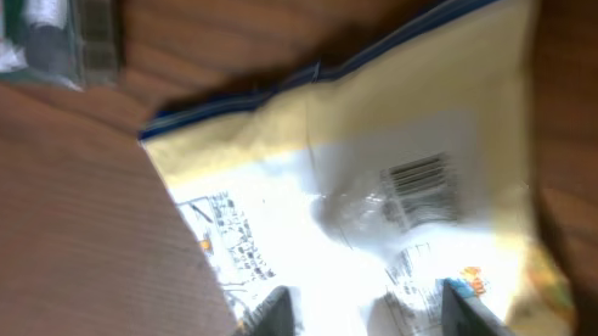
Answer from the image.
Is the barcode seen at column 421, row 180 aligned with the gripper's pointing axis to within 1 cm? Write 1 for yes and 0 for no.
0
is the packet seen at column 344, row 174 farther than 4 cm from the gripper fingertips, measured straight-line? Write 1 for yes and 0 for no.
1
